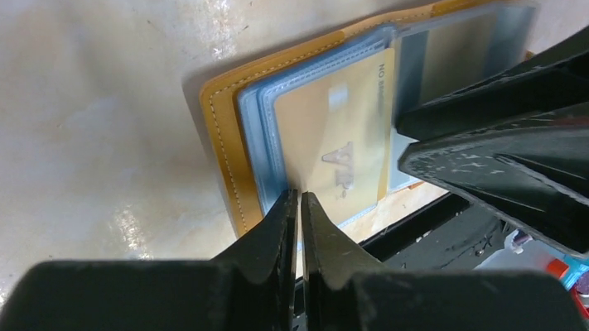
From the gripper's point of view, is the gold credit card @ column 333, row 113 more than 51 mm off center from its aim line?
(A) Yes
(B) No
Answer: B
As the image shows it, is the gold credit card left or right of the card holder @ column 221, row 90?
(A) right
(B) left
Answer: A
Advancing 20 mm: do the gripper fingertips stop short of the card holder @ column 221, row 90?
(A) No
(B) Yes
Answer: A
